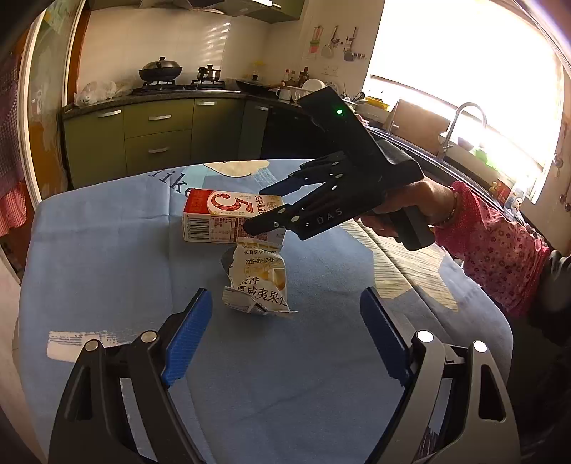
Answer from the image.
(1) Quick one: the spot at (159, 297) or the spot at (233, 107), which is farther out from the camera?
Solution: spot at (233, 107)
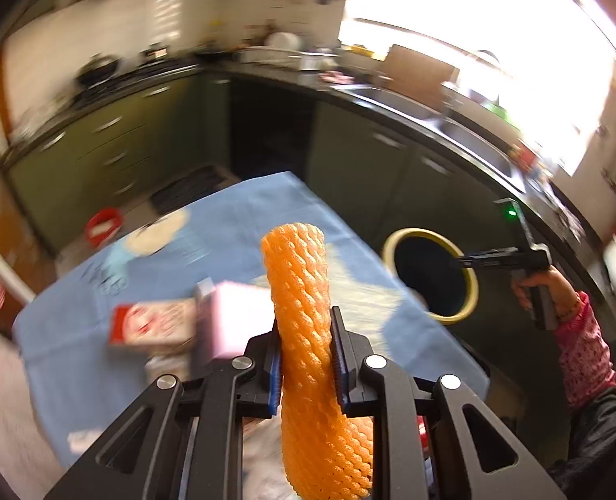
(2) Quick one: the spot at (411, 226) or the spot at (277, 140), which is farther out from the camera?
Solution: spot at (277, 140)
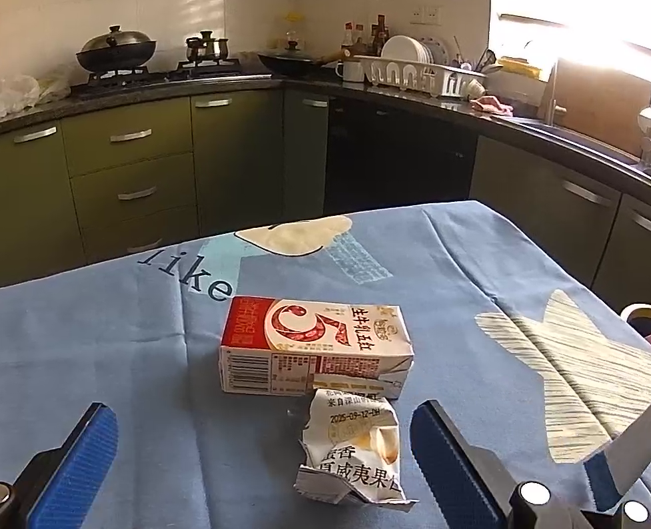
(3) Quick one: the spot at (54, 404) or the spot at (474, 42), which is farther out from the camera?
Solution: spot at (474, 42)
